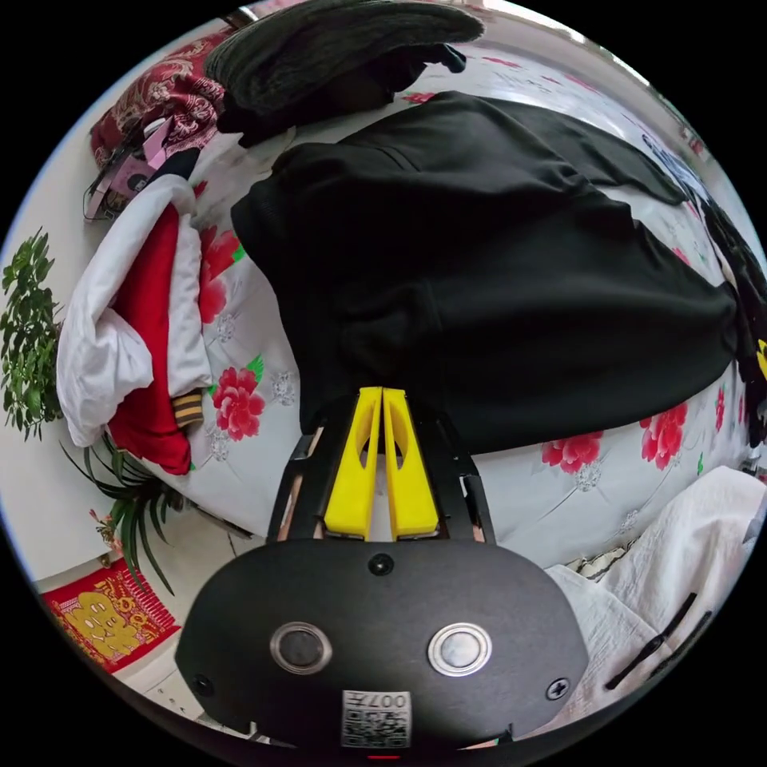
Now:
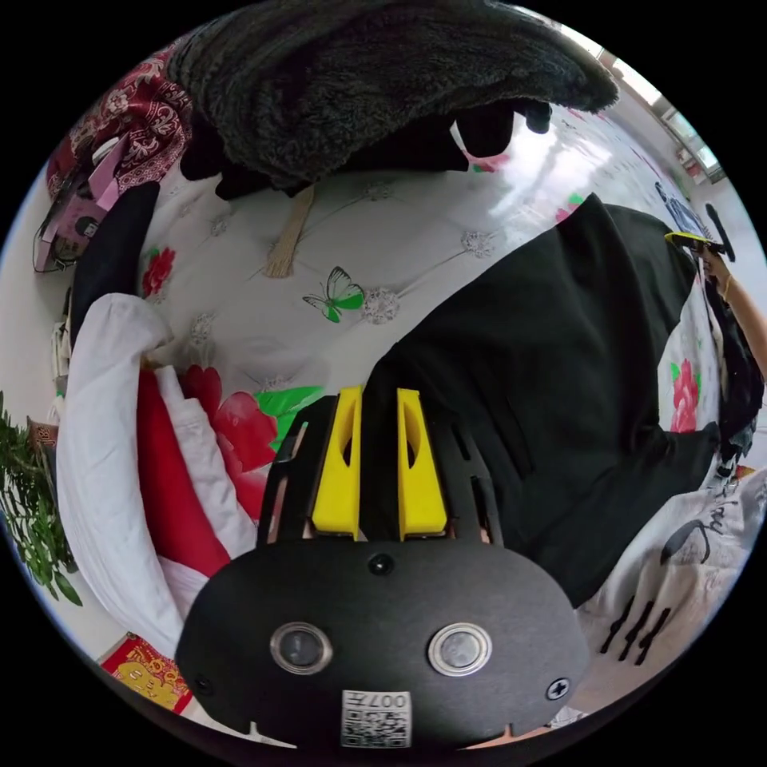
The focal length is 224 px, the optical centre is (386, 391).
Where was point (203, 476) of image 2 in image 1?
[182, 269]
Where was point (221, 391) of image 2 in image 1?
[215, 235]
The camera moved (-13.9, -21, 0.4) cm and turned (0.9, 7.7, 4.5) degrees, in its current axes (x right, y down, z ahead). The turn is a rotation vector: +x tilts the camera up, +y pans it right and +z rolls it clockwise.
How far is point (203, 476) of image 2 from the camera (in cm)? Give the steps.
Same point in image 1: (182, 269)
Lens distortion: too large to triangulate
Depth by eye ≈ 15.1 cm
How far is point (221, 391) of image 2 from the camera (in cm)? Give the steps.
Same point in image 1: (215, 235)
Lens distortion: too large to triangulate
Depth by eye ≈ 19.0 cm
